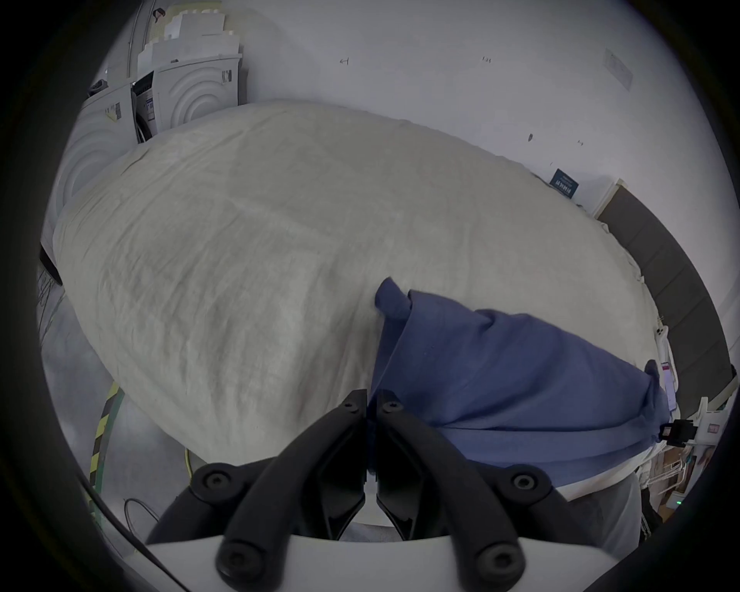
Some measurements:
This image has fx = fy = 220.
* **pixel 417,214 depth (from camera):** 24.0 cm
* **pixel 278,121 depth (from camera):** 42.2 cm
* **pixel 482,438 depth (from camera):** 11.3 cm
* **pixel 483,150 depth (from camera):** 70.2 cm
* **pixel 419,249 depth (from camera):** 20.3 cm
* **pixel 427,394 depth (from camera):** 12.4 cm
